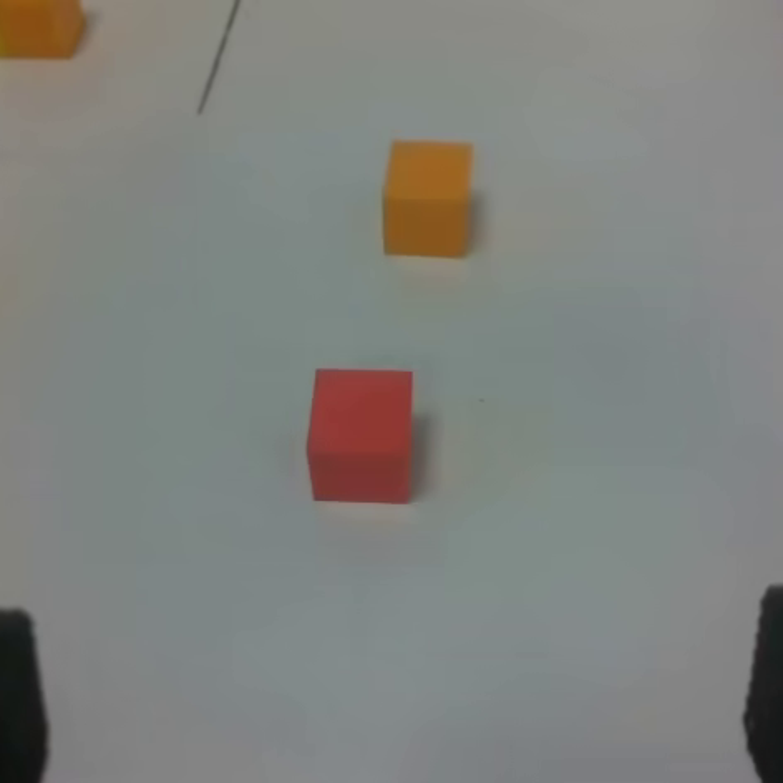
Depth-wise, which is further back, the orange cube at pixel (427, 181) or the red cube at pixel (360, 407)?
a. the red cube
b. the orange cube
b
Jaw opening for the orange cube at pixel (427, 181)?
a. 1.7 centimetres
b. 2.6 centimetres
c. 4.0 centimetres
c
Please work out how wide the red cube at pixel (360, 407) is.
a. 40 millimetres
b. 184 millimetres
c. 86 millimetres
a
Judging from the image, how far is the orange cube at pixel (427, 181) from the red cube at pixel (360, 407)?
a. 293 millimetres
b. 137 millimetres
b
